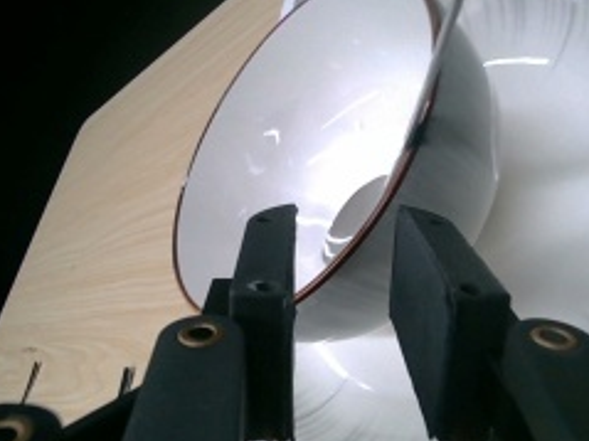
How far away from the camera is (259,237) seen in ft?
0.299

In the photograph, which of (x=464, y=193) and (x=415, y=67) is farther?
(x=415, y=67)

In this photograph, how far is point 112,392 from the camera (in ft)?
1.138

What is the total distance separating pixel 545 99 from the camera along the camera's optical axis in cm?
17.7

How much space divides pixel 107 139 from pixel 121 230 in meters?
0.217

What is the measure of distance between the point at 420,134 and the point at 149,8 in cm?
159.1

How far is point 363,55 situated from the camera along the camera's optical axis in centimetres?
18.2

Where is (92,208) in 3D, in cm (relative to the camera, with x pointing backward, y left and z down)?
(-55.8, 21.1, -1.3)

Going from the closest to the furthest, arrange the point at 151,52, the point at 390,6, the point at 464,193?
1. the point at 464,193
2. the point at 390,6
3. the point at 151,52

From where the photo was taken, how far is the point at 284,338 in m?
0.074

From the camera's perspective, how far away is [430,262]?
0.080 m

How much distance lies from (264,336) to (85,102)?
143.9cm

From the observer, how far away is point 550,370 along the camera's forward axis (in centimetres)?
6.1

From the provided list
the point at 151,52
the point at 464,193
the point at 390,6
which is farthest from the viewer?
the point at 151,52

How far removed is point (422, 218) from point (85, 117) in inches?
55.78

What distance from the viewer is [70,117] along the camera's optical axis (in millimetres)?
1340

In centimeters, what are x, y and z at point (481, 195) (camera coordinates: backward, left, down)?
(-12.6, -4.4, -0.6)

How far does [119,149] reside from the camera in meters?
0.579

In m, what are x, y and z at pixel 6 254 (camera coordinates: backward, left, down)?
(-1.217, 0.658, 0.078)

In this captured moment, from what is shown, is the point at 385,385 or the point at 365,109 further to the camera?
the point at 365,109

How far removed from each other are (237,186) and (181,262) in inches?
1.64

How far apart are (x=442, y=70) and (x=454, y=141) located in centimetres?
1.6

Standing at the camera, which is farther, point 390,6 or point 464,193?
point 390,6
